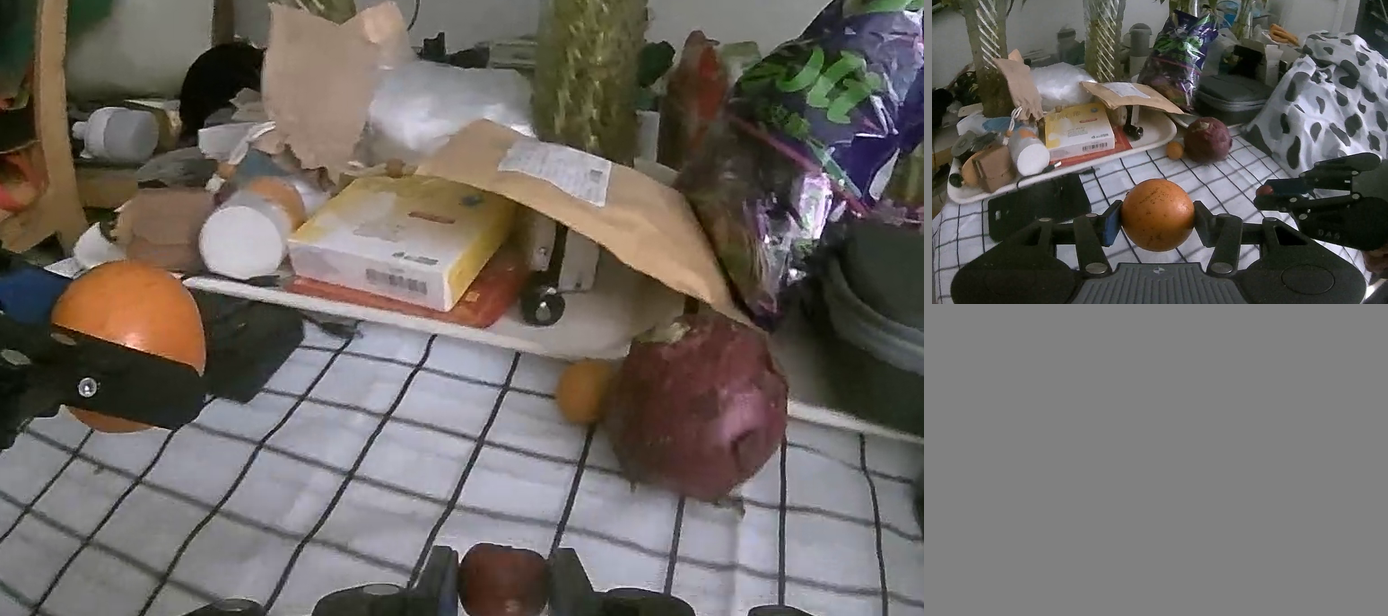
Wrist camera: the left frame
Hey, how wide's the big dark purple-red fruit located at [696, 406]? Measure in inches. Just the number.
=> 3.0
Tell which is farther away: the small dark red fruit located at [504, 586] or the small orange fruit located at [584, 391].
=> small orange fruit
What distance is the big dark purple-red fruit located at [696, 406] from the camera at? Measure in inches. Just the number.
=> 9.8
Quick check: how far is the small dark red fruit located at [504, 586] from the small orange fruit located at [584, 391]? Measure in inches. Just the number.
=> 7.6
